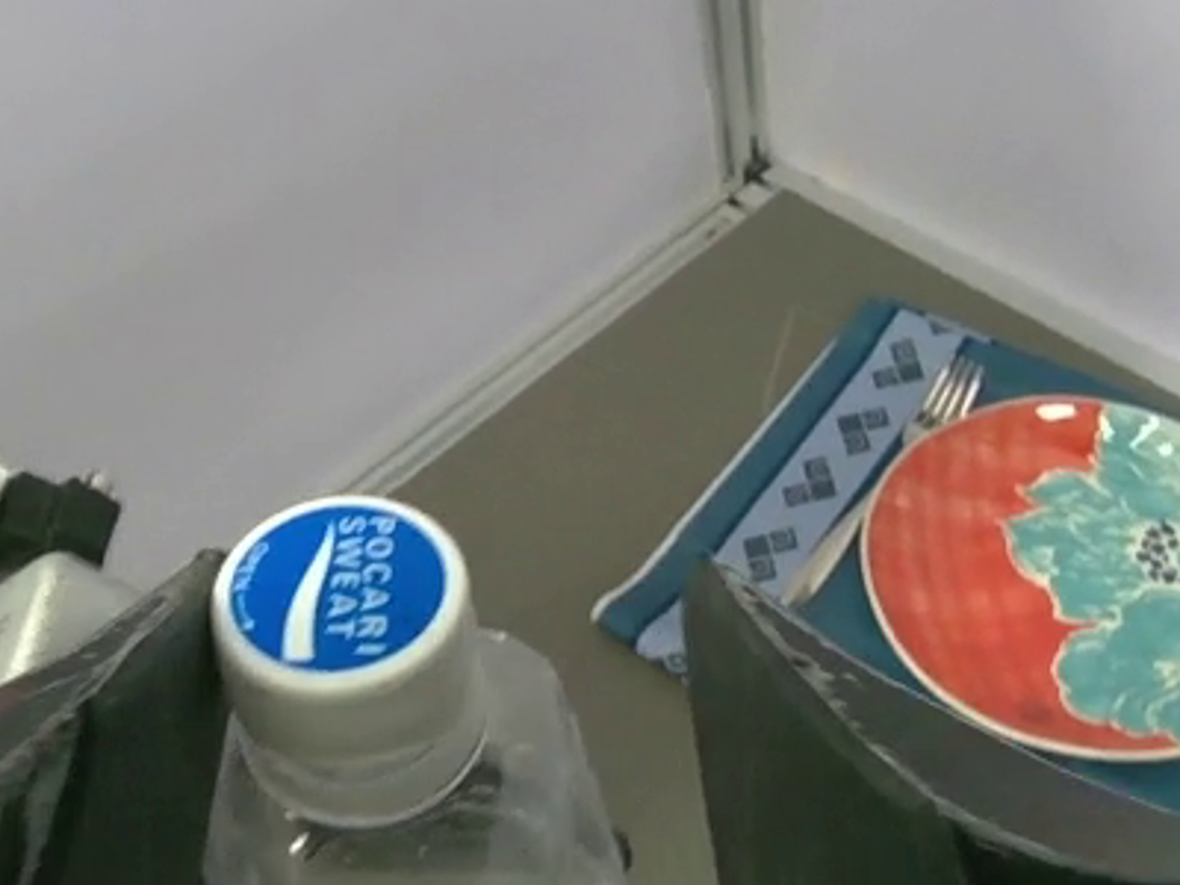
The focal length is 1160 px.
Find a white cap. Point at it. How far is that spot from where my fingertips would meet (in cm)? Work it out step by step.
Where the fingertips would meet: pixel (463, 586), depth ≈ 14.9 cm
White cap: pixel (337, 603), depth ≈ 12.9 cm
Forward = object depth - fingertip depth = 12.9 - 14.9 = -2.0 cm
Right of the fingertips ≈ -1.4 cm
Down from the fingertips ≈ -0.1 cm
Total distance = sqrt(forward^2 + right^2 + down^2) = sqrt((-2.0)^2 + (-1.4)^2 + (-0.1)^2) = 2.4 cm
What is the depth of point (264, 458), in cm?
79.0
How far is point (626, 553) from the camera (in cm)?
69.7
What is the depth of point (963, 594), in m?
0.62
